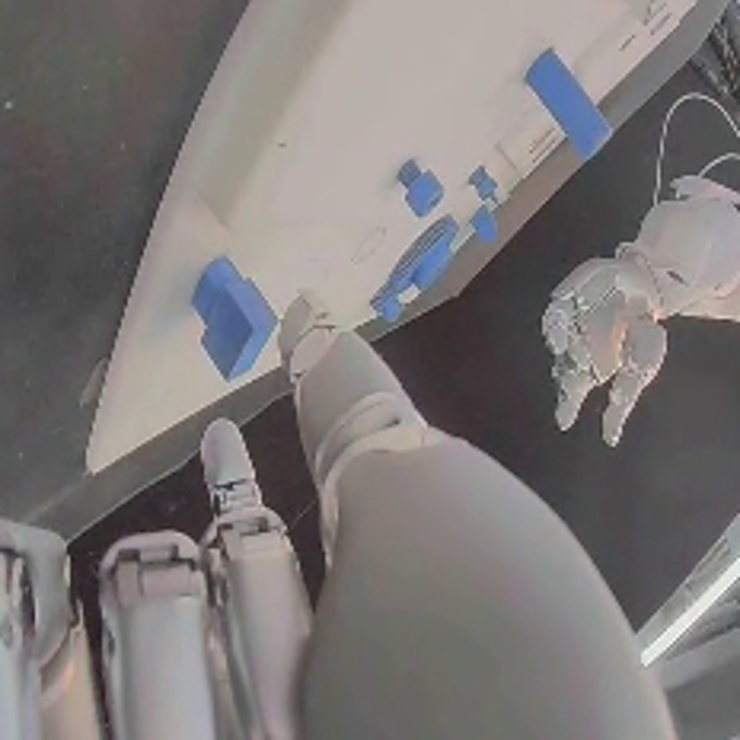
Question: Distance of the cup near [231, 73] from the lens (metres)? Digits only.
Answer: No cup in view

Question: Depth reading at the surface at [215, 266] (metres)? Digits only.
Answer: 0.133

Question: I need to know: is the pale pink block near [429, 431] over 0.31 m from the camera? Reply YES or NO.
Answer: Not visible

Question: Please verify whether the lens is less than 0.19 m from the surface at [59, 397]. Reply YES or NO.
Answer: YES

